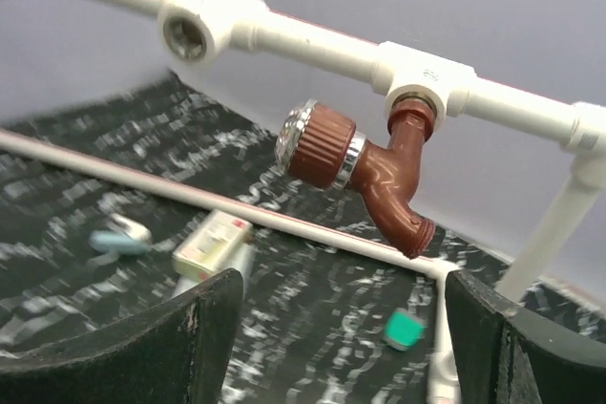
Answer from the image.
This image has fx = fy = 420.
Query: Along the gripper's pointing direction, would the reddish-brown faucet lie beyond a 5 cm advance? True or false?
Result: true
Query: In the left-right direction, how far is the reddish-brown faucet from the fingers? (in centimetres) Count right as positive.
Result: -0.7
